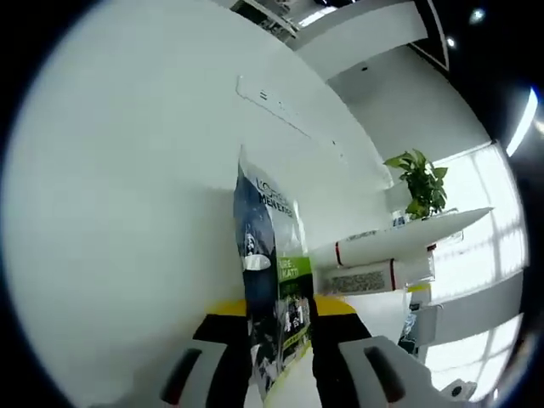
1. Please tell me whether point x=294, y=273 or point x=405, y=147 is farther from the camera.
Point x=405, y=147.
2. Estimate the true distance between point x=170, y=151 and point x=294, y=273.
12.7 cm.
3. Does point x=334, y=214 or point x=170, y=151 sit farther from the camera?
Point x=334, y=214.
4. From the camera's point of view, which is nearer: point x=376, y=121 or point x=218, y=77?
Point x=218, y=77.
